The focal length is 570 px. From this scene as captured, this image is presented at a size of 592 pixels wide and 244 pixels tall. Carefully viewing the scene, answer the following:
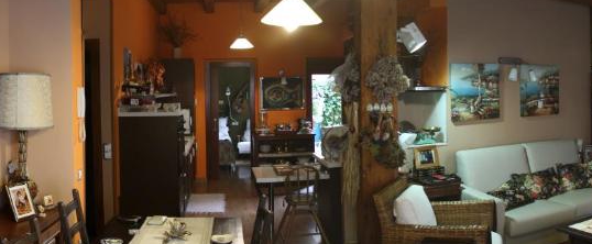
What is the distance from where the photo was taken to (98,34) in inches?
237

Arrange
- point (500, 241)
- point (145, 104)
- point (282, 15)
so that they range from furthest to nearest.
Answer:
point (145, 104)
point (500, 241)
point (282, 15)

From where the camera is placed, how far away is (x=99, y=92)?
20.3 feet

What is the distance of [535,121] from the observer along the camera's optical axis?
6555 millimetres

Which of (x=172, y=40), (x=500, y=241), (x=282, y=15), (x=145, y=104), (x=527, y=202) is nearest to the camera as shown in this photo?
(x=282, y=15)

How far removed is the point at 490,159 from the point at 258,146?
431 cm

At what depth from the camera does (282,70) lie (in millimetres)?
9996

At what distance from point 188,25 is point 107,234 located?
22.0 feet

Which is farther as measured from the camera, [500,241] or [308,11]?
[500,241]

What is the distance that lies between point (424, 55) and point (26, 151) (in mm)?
3712

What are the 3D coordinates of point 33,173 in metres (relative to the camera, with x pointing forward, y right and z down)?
(4.30, -1.80, 0.35)

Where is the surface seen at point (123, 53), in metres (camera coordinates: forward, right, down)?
(6.54, -1.85, -0.76)

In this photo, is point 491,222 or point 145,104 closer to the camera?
point 491,222

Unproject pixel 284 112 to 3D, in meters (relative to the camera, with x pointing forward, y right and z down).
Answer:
(10.02, -0.17, -0.17)

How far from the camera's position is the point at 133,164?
6.19 meters

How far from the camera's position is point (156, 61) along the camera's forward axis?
866 cm

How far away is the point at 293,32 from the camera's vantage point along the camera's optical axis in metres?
9.99

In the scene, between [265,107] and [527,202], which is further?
[265,107]

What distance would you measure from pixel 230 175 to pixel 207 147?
754mm

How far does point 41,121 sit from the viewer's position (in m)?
3.91

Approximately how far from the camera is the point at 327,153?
5.40 meters

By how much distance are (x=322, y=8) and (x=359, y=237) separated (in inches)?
209

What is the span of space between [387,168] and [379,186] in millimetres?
173
